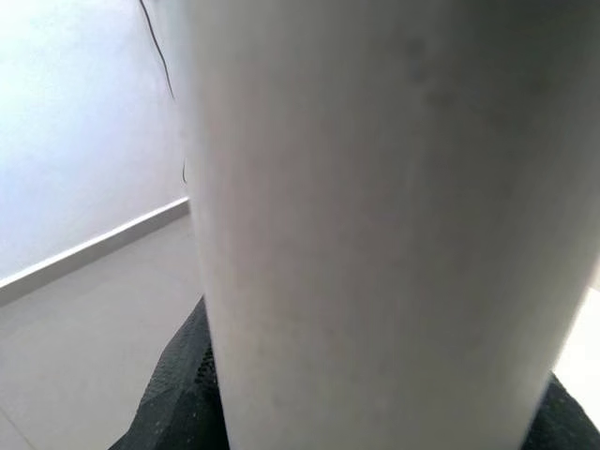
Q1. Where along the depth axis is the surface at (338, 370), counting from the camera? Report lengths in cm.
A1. Approx. 4.7 cm.

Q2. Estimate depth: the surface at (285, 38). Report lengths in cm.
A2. Approx. 3.5 cm.

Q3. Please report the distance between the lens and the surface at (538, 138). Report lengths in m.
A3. Approx. 0.037 m.

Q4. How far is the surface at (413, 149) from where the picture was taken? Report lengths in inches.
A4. Approx. 1.4 in.

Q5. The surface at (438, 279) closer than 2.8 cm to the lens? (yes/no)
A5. No.

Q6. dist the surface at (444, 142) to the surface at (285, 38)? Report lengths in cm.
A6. Approx. 1.8 cm.

